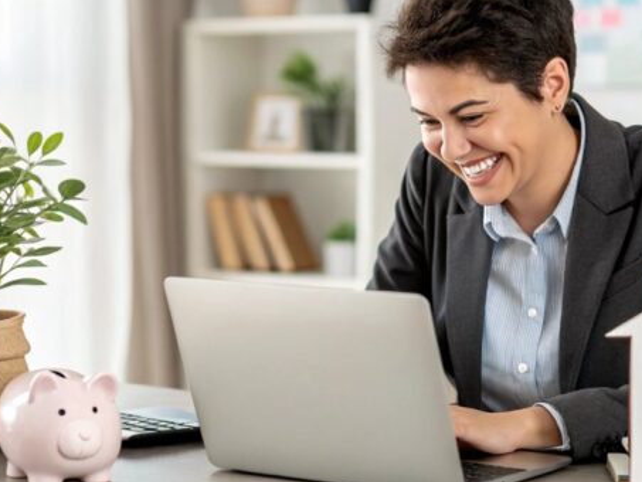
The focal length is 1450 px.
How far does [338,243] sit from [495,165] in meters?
1.94

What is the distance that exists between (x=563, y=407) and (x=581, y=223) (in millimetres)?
340

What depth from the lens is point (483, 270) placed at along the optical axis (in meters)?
2.08

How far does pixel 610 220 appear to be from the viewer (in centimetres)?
198

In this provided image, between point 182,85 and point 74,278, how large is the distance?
26.5 inches

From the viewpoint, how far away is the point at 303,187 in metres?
4.17

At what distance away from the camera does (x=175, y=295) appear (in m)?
1.65

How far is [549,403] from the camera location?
1.74m

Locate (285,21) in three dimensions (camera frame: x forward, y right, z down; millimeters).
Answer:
(3836, -94, -578)

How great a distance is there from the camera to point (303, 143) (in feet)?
13.0

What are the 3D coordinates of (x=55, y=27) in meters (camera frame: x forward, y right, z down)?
(3.60, -0.66, -0.53)

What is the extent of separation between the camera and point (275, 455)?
1.61 metres

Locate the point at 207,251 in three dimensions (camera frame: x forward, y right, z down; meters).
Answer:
(4.07, -0.32, 0.03)

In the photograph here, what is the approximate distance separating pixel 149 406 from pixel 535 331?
1.81ft

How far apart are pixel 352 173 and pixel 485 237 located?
2.03 metres

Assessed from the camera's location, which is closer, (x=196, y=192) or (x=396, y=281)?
(x=396, y=281)

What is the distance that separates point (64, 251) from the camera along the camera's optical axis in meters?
3.60

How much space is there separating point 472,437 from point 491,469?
0.06 m

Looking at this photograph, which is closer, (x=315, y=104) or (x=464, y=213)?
(x=464, y=213)

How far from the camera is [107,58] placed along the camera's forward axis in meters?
3.77

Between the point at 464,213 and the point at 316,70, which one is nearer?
the point at 464,213
